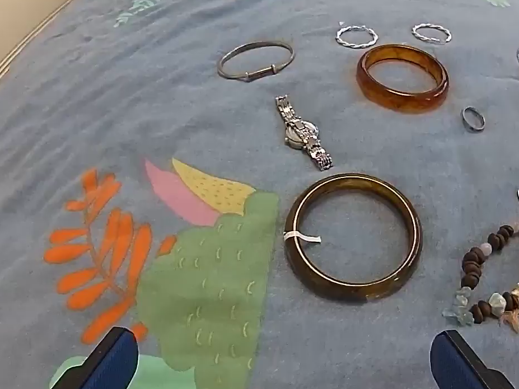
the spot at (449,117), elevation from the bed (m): 0.00
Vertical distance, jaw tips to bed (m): 0.04
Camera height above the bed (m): 0.17
